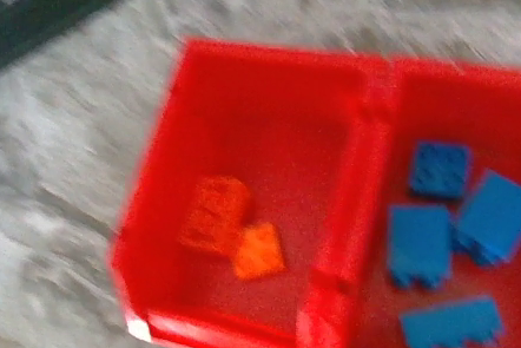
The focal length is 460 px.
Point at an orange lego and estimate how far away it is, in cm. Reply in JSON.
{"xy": [222, 196], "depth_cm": 30.0}
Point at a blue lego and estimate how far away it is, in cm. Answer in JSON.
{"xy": [447, 326], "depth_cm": 24.0}
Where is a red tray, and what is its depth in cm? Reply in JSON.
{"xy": [318, 130], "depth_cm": 31.7}
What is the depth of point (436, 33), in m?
0.320
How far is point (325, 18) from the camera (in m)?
0.346
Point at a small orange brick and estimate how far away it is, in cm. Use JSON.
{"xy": [258, 257], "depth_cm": 29.8}
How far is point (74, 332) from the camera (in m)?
0.332
